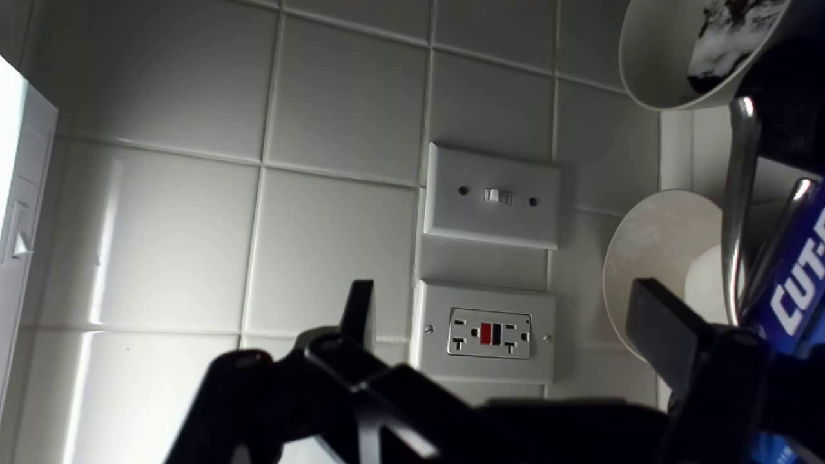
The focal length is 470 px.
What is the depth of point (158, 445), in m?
0.282
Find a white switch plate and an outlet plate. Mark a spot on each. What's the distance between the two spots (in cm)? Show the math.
White switch plate: pixel (517, 223), depth ≈ 36.8 cm
Outlet plate: pixel (488, 334), depth ≈ 34.9 cm
Gap across the image ≈ 8.6 cm
Depth gap = 36.8 - 34.9 = 1.9 cm
Distance = √(gap across the image² + depth gap²) = √(8.6² + 1.9²) = 8.8 cm
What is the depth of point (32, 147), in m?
0.235
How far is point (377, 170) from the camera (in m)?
0.341
